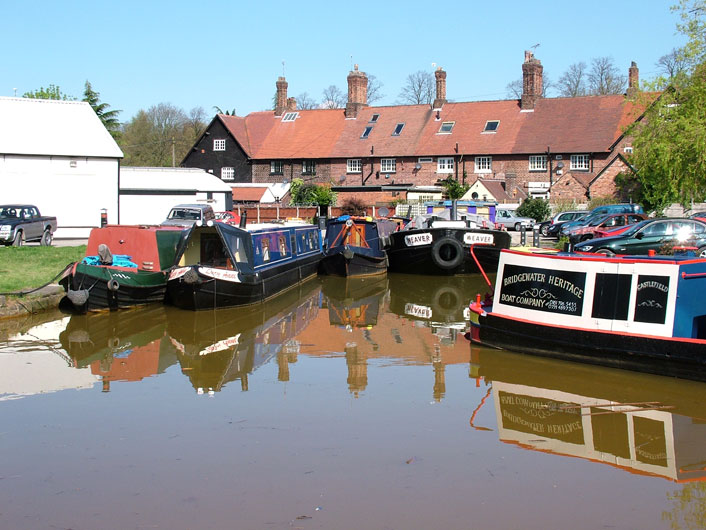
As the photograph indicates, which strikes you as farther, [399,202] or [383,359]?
[399,202]

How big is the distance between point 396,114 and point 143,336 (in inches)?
1707

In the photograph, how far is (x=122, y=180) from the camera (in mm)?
37438

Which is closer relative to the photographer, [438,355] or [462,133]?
[438,355]

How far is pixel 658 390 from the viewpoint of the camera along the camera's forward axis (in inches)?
390

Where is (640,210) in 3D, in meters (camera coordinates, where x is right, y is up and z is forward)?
(13.51, 2.56, 35.84)

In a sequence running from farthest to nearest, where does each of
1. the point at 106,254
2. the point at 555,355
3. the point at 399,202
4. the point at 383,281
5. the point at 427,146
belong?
1. the point at 427,146
2. the point at 399,202
3. the point at 383,281
4. the point at 106,254
5. the point at 555,355

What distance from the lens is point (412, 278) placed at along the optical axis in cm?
2409

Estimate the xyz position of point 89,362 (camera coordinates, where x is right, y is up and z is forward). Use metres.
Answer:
(-4.08, -1.51, 11.82)

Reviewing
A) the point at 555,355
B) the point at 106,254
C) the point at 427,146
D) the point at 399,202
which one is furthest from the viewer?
the point at 427,146

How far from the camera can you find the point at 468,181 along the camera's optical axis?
49.7 m

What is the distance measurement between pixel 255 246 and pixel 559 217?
23.7 m

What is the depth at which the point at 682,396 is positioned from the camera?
9648 mm

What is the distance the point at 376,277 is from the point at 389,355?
39.2 ft

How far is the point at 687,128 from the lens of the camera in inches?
999

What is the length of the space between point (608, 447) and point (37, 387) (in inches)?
287

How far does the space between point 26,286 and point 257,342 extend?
6103mm

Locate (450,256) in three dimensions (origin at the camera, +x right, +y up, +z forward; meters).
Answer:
(3.02, 0.26, 23.59)

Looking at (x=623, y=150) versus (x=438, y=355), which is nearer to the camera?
(x=438, y=355)

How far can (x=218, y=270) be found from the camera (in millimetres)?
16141

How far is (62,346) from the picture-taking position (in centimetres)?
1282

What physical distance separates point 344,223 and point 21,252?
9.80m

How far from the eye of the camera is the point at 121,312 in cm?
1602
